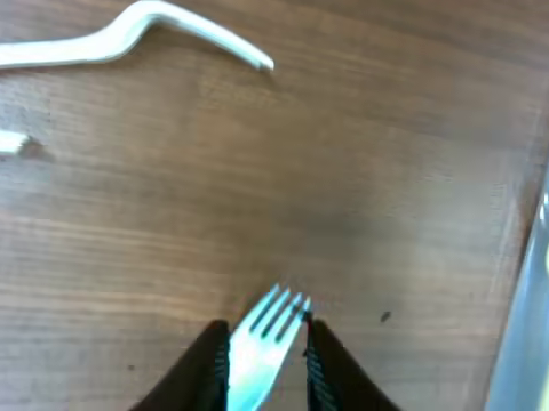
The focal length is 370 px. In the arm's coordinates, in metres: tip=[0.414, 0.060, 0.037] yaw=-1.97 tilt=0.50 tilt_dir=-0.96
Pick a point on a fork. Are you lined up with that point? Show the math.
Fork: at (261, 341)
Spot straight below the gripper: (229, 284)
Error right in the picture: about 0.014 m
Error up in the picture: about -0.025 m
Picture right, in the arm's axes = (cos(yaw), sin(yaw)) = (cos(-1.97), sin(-1.97)) = (-0.389, -0.921)
Picture up, in the arm's axes = (-sin(yaw), cos(yaw)) = (0.921, -0.389)
Move = error right * picture right + error up * picture up = 0.014 * (-0.389, -0.921) + (-0.025) * (0.921, -0.389) = (-0.028, -0.003) m
Target = tip + move = (0.414, 0.060) + (-0.028, -0.003) = (0.386, 0.057) m
Length of the move = sqrt((-0.028)^2 + (-0.003)^2) = 0.028 m
Lined up (within 0.02 m)? 0.028 >= 0.02, so no
